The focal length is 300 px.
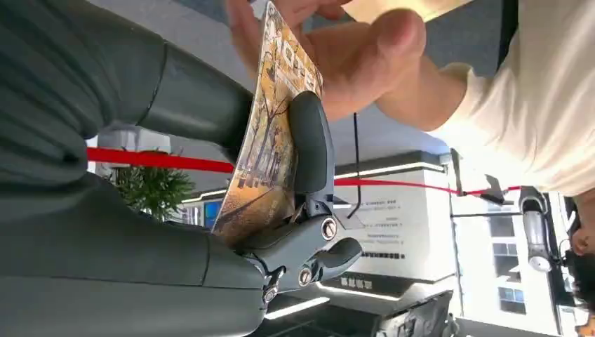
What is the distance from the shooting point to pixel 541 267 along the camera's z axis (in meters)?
1.460

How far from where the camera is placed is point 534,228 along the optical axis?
1.493m

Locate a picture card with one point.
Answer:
(276, 134)

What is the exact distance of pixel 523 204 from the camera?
60.79 inches
